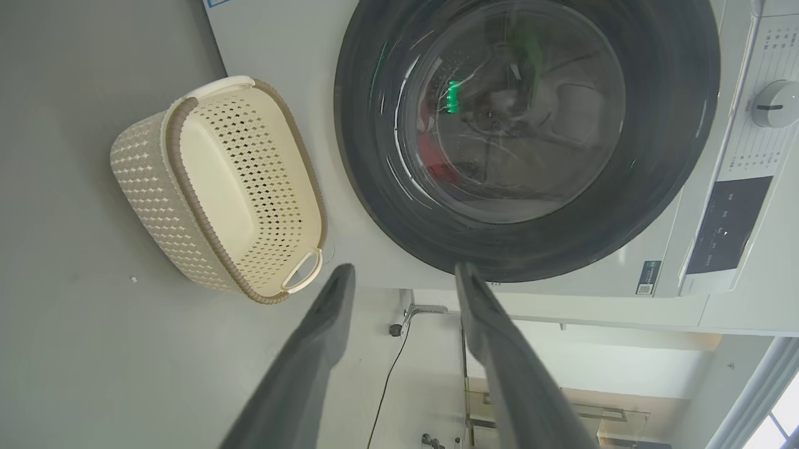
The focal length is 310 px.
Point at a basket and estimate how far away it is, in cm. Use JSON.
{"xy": [212, 166], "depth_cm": 46.0}
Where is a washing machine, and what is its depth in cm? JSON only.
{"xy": [547, 138], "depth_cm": 41.8}
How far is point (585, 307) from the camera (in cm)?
108.6
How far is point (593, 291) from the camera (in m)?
0.475
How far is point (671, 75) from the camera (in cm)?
30.5
